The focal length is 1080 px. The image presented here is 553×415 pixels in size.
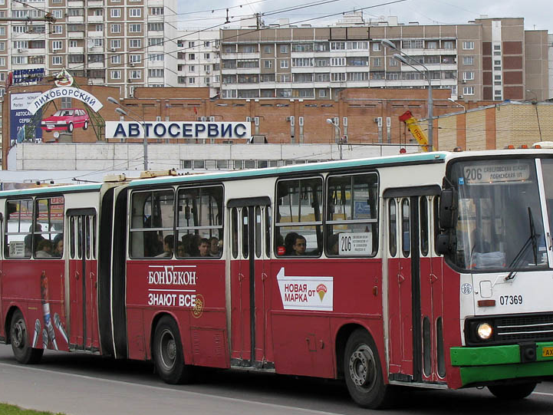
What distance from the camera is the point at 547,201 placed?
38.7 feet

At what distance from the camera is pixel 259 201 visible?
48.5 ft

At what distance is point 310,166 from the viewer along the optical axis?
543 inches

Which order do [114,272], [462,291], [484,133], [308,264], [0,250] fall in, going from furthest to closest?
[484,133], [0,250], [114,272], [308,264], [462,291]

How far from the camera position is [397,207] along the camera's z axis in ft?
40.7

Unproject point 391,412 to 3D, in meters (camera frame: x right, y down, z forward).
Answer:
(1.36, 2.42, 12.73)

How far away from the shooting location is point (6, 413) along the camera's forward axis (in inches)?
471

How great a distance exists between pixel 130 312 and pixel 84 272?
148 centimetres

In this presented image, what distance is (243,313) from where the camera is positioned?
593 inches

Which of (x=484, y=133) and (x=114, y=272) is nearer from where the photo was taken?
(x=114, y=272)

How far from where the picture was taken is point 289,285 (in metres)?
14.1

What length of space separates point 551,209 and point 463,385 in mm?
2185

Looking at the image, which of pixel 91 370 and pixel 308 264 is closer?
pixel 308 264

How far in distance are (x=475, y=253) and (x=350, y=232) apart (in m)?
2.06

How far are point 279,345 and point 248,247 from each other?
58.9 inches

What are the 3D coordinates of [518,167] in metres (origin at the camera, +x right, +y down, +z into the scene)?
(2.67, -0.44, 11.84)

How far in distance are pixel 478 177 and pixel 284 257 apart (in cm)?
345

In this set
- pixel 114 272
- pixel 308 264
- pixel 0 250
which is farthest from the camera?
pixel 0 250

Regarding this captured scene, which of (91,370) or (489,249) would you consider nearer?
(489,249)

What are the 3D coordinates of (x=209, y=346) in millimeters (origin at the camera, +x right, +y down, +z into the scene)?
(-980, 2019, 15726)

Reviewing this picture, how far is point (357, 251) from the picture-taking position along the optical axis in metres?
13.0

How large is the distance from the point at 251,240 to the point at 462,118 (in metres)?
46.0

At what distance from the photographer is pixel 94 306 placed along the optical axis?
18.4 meters
